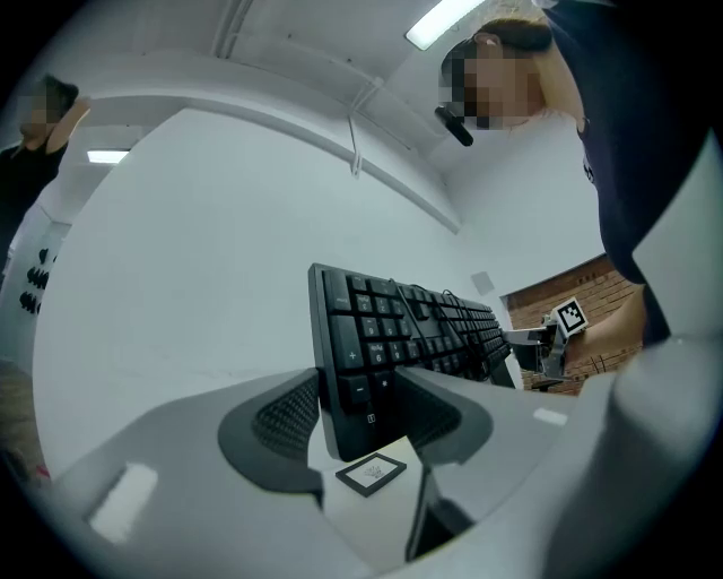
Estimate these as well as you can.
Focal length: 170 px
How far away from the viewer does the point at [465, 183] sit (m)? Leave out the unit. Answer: 1.815
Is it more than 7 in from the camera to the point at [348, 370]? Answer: No.
